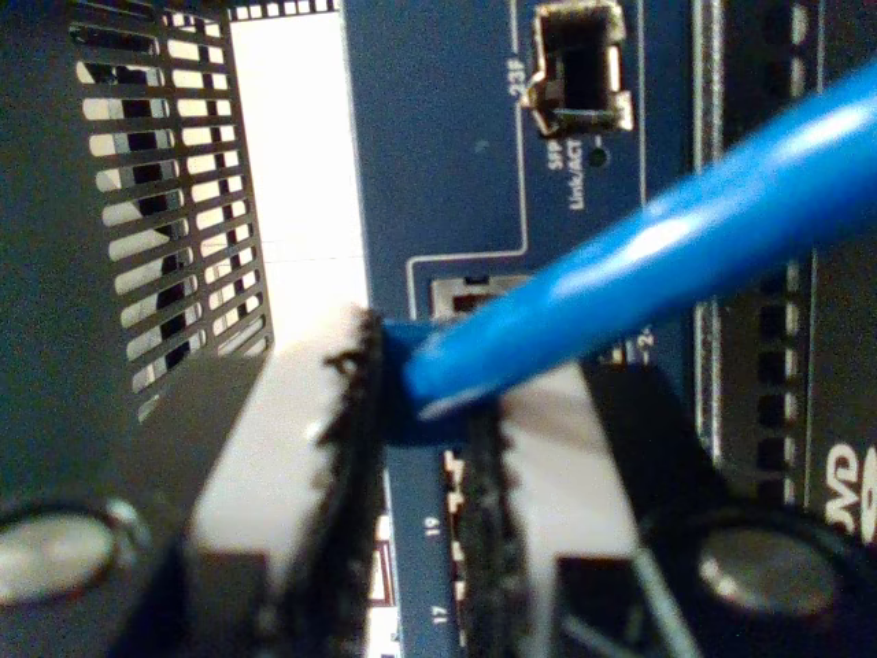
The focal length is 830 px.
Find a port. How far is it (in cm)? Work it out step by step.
Location: (573, 95)
Endpoints: (535, 71), (619, 64)
Size in the image = √((619 - 535)² + (71 - 64)²) = 84 px
Real size ≈ 1.1 cm
Depth = focal length × real size / size in the image = 830 × 1.1 / 84 = 10.9 cm
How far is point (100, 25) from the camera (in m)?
0.364
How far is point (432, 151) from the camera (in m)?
0.115
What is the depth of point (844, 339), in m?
0.105
